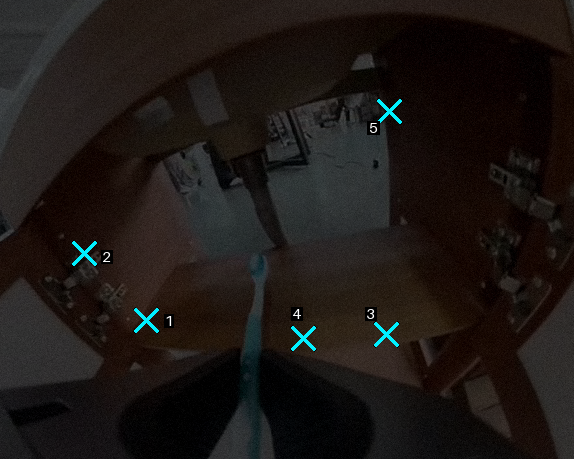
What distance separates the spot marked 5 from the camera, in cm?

37.8

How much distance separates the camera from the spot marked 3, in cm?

20.0

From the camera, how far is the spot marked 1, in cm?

28.4

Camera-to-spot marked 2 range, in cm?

20.7

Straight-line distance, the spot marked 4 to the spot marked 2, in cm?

34.9

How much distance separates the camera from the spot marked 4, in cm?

21.9

